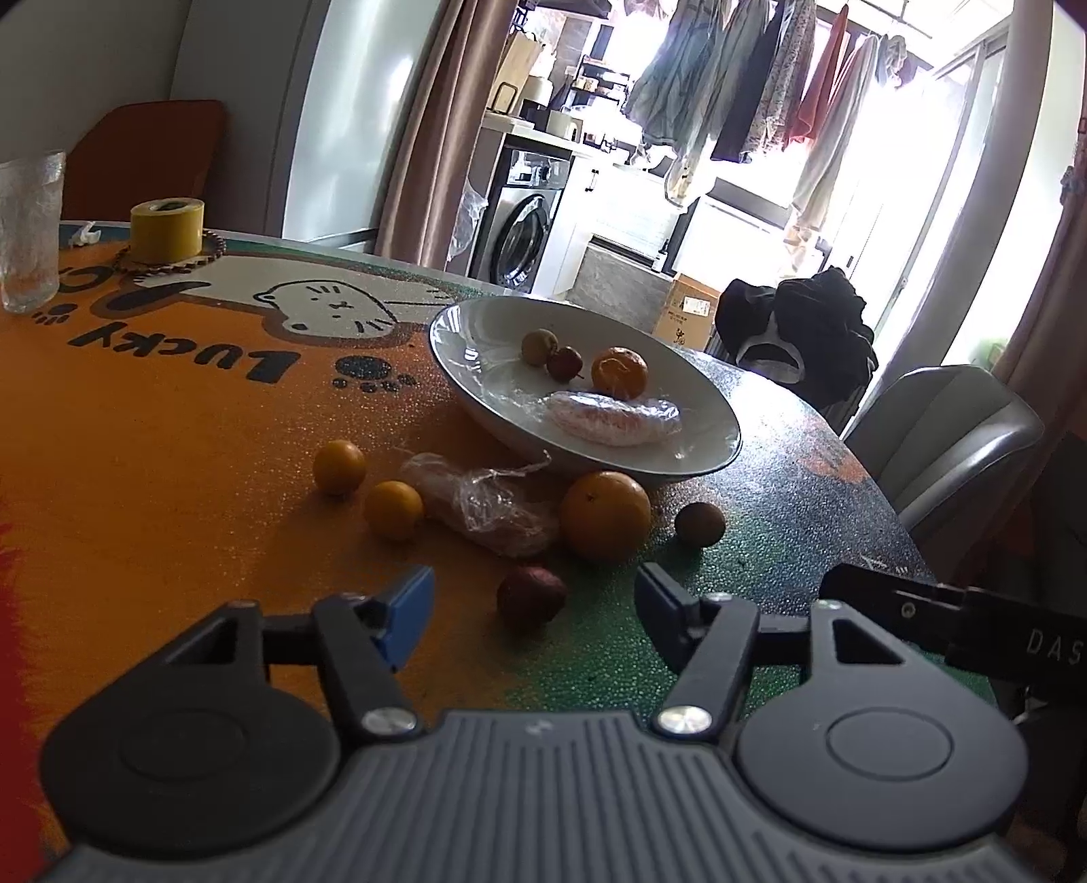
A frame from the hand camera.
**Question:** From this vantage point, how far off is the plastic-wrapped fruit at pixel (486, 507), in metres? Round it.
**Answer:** Looks like 0.20 m.

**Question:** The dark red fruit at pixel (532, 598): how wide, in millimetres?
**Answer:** Looks like 24 mm.

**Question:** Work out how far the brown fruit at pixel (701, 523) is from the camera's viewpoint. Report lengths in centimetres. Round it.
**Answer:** Its depth is about 25 cm.

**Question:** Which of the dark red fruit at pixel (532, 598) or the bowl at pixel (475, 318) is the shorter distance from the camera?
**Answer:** It looks like the dark red fruit is nearer.

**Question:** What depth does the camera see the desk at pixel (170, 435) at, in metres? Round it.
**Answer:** Maybe 0.20 m.

